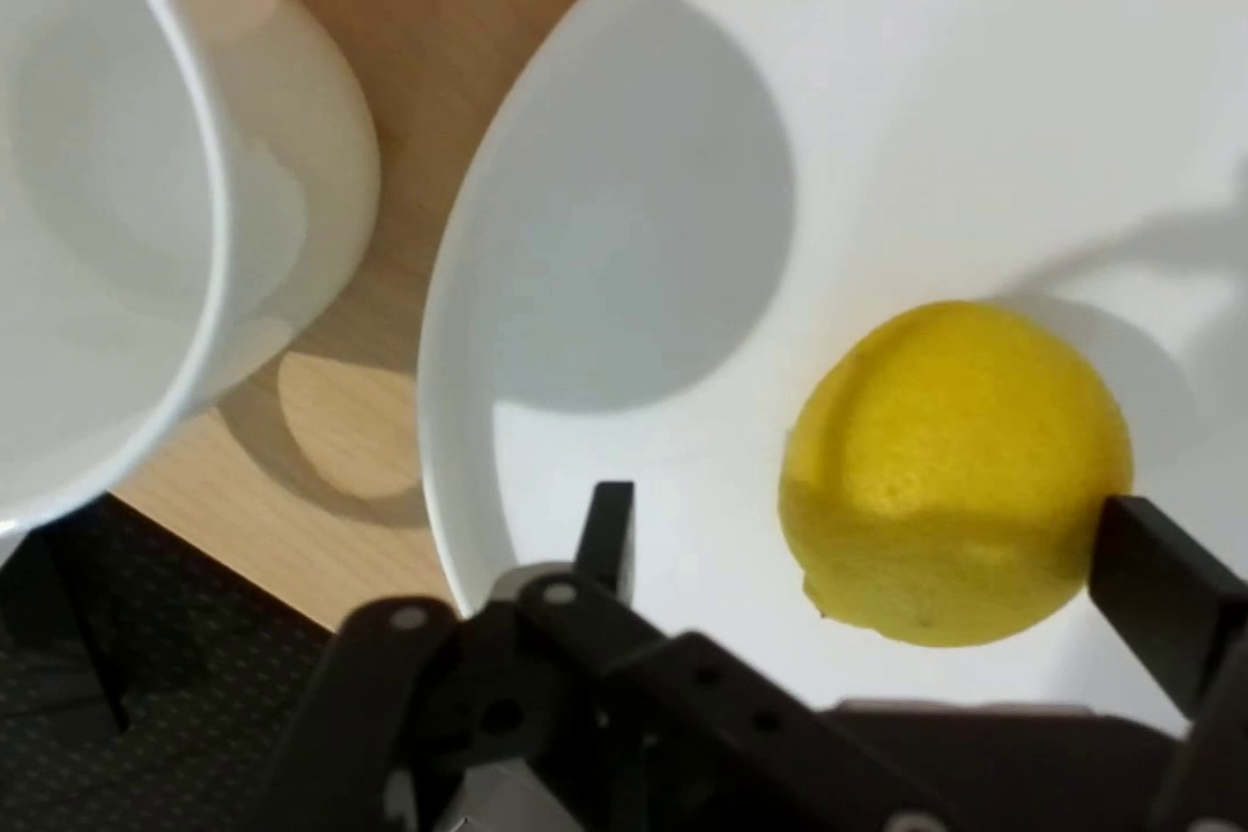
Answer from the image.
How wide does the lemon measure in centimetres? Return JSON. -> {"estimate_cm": 6.1}
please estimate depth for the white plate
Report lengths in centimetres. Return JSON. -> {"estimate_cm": 18.8}
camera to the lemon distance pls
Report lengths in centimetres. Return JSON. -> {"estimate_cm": 15.6}
